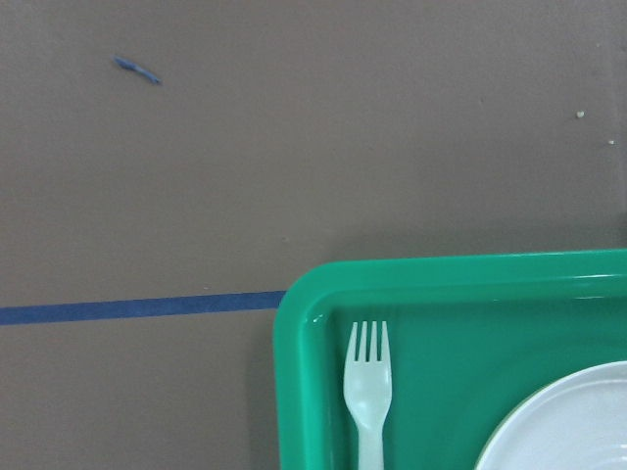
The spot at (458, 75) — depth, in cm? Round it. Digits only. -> 26
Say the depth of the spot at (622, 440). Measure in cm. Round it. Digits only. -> 23
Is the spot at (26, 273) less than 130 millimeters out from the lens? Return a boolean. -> False
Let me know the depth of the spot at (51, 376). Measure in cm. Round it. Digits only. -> 26
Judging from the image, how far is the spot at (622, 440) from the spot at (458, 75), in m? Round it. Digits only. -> 0.21
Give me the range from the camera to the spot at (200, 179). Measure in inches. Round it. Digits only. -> 10
